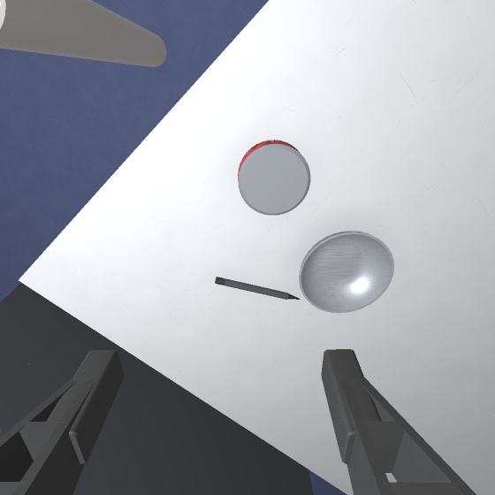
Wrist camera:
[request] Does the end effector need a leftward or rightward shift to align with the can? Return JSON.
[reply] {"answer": "right"}
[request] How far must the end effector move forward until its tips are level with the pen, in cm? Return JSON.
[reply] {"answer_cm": 32.3}
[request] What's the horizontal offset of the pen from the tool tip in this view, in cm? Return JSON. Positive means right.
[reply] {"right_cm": 1.7}
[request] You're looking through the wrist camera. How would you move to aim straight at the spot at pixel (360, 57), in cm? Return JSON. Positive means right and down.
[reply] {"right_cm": 12.7, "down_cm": -10.9}
